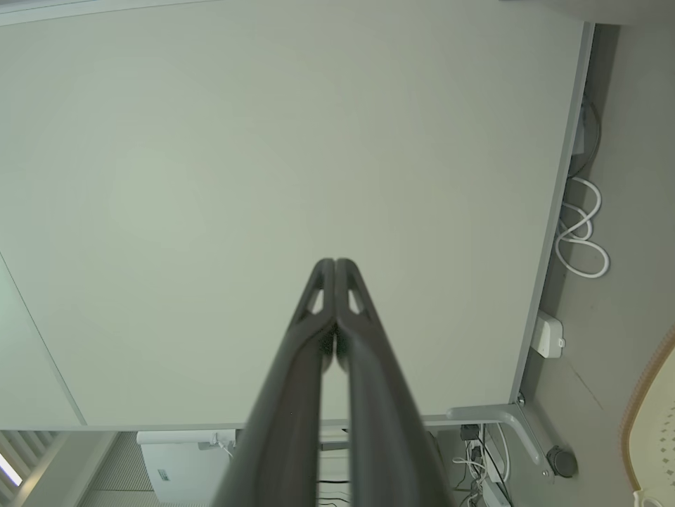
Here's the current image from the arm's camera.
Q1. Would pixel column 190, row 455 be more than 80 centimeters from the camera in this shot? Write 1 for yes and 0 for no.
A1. 1

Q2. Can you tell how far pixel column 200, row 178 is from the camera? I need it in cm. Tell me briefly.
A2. The depth of pixel column 200, row 178 is 64.3 centimeters.

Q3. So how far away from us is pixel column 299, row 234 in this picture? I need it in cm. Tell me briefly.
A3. Looking through the camera, pixel column 299, row 234 is about 69.6 centimeters away.

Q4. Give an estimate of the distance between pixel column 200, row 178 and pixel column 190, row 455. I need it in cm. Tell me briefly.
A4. Pixel column 190, row 455 lies at a distance from pixel column 200, row 178 of about 83.0 centimeters.

